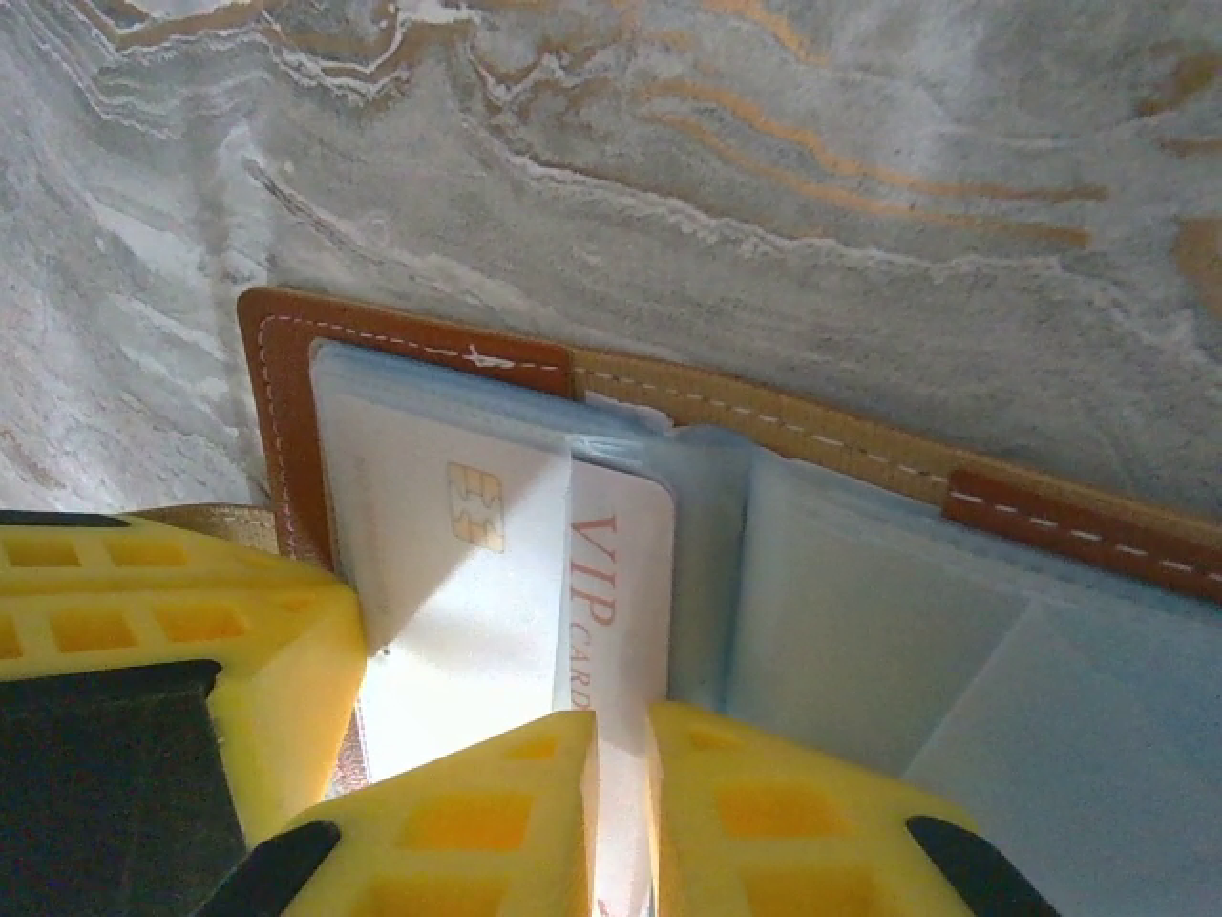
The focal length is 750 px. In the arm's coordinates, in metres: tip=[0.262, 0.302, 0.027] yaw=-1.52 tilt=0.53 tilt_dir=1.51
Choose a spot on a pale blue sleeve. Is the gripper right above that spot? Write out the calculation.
Pale blue sleeve: pixel (711, 554)
Where the gripper would land: (630, 730)
Error right in the image ≈ 0.009 m
Error up in the image ≈ 0.027 m
Image right, in the arm's axes = (cos(yaw), sin(yaw)) = (cos(-1.52), sin(-1.52)) = (0.051, -0.999)
Image up, in the arm's axes = (-sin(yaw), cos(yaw)) = (0.999, 0.051)
Move = error right · image right + error up · image up = 0.009 · (0.051, -0.999) + 0.027 · (0.999, 0.051) = (0.027, -0.008) m
New position = tip + move = (0.262, 0.302) + (0.027, -0.008) = (0.289, 0.294) m
Distance to move = √(0.027² + (-0.008)²) = 0.028 m
Lined up (within 0.02 m)? 0.028 ≥ 0.02, so no
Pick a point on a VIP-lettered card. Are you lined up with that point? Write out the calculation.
VIP-lettered card: pixel (621, 593)
Where the gripper would land: (630, 730)
Error right in the image ≈ -0.001 m
Error up in the image ≈ 0.020 m
Image right, in the arm's axes = (cos(yaw), sin(yaw)) = (cos(-1.52), sin(-1.52)) = (0.051, -0.999)
Image up, in the arm's axes = (-sin(yaw), cos(yaw)) = (0.999, 0.051)
Move = error right · image right + error up · image up = -0.001 · (0.051, -0.999) + 0.020 · (0.999, 0.051) = (0.020, 0.002) m
New position = tip + move = (0.262, 0.302) + (0.020, 0.002) = (0.282, 0.304) m
Distance to move = √(0.020² + 0.002²) = 0.02010 m
Lined up (within 0.02 m)? 0.02010 ≥ 0.02, so no
